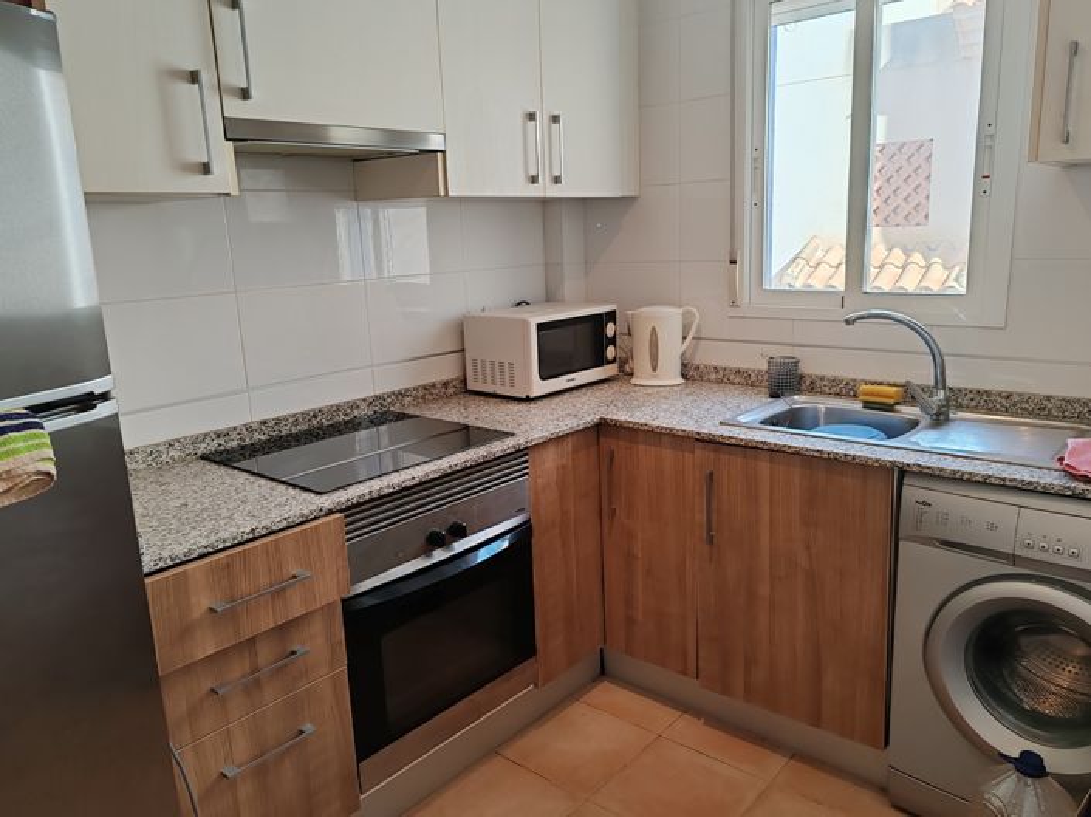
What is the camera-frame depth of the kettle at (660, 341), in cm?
282.4
